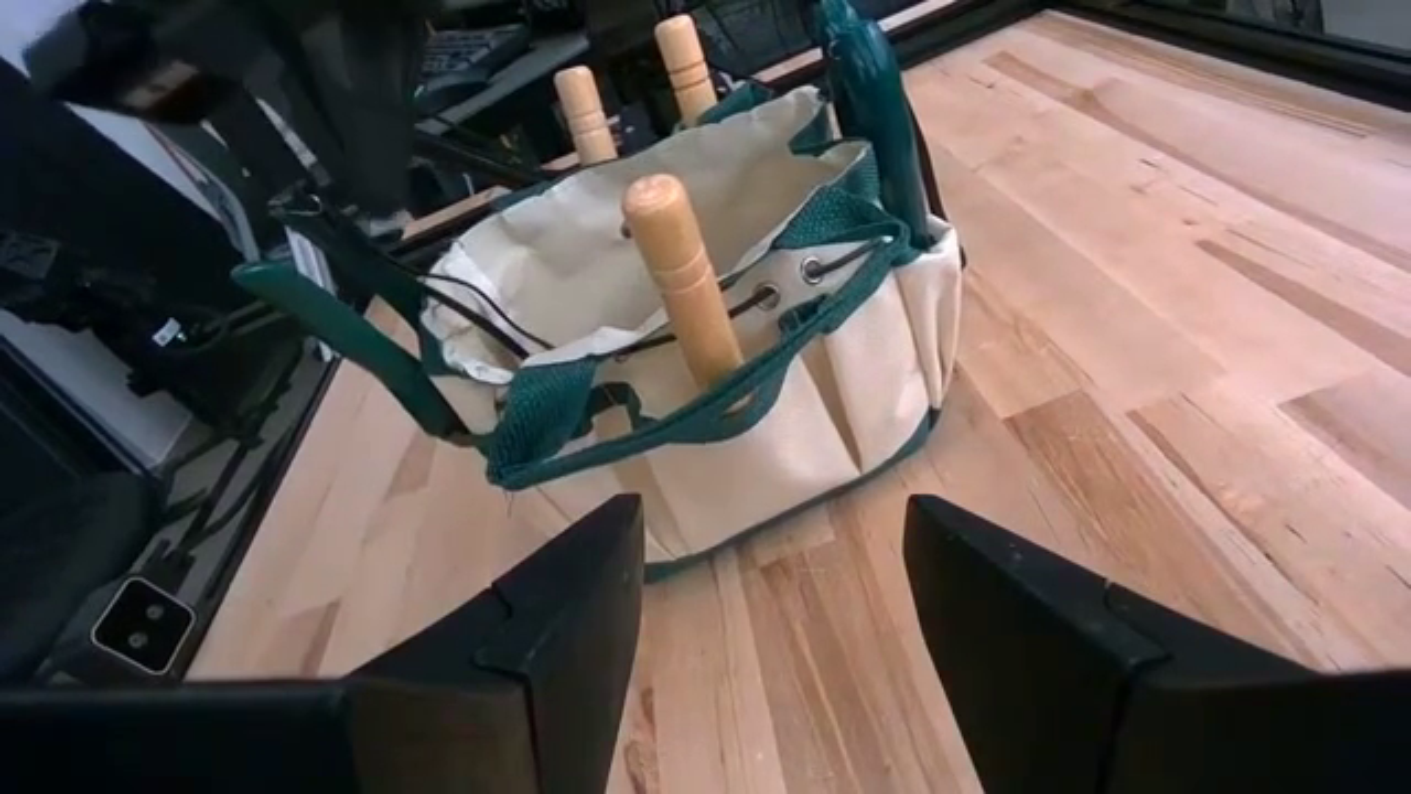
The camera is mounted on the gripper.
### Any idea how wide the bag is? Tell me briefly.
7.7 in wide.

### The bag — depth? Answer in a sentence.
That's 9.3 in.

